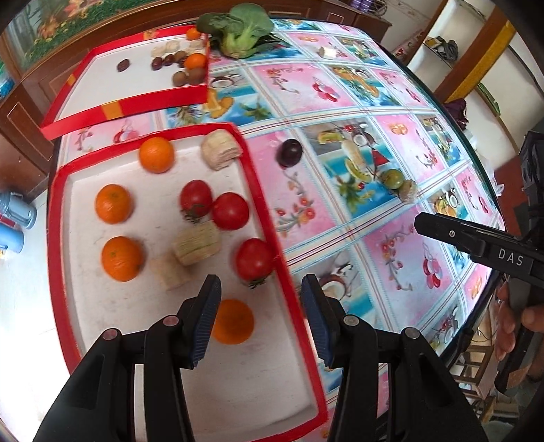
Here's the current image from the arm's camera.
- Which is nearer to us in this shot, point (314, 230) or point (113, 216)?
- Point (113, 216)
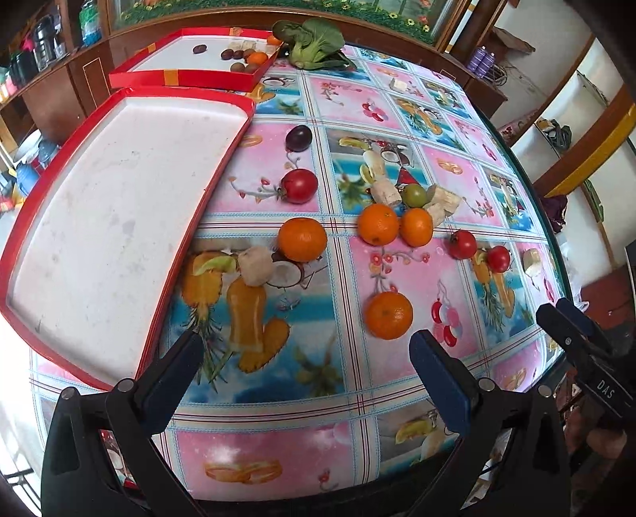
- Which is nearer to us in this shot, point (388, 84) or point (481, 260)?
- Point (481, 260)
